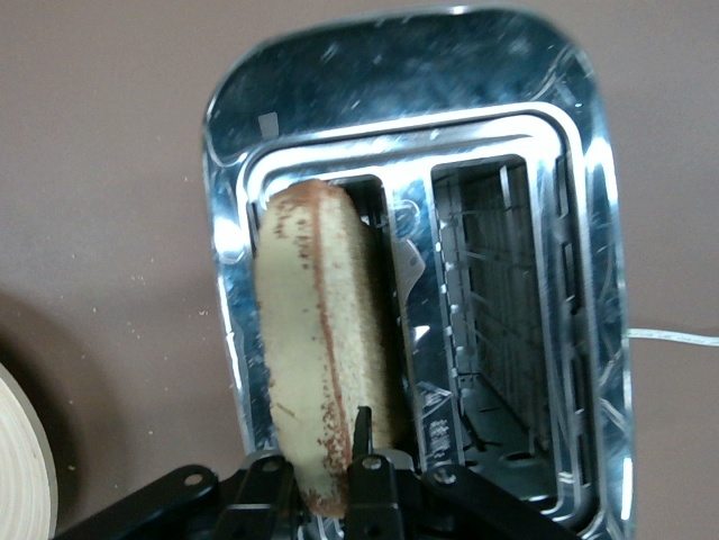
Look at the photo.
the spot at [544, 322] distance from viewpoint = 17 cm
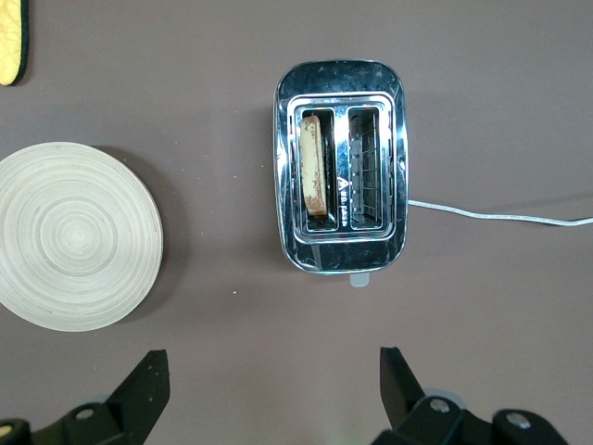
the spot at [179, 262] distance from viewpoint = 61 cm
